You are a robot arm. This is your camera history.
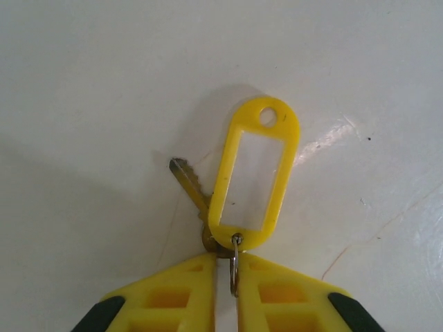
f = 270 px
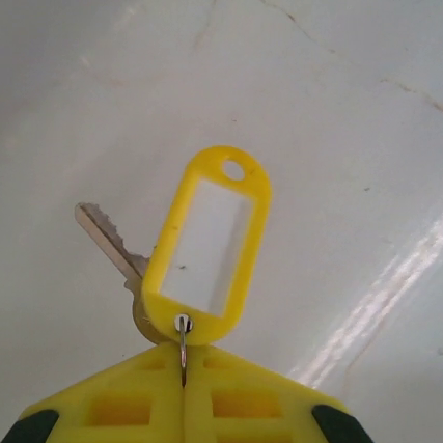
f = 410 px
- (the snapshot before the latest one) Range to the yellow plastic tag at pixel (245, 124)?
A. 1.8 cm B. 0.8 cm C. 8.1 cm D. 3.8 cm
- C
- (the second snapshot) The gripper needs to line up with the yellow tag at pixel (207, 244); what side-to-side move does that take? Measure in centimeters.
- Right: 0.5 cm
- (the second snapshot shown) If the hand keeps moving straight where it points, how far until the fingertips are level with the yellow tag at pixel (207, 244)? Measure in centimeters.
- 0.7 cm
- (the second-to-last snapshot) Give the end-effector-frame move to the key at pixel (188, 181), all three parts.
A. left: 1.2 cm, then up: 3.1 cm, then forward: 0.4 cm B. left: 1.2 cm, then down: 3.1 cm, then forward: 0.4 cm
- A
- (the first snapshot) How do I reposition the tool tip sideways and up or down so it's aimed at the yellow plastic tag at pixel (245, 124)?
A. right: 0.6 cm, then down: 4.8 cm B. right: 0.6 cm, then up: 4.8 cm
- B
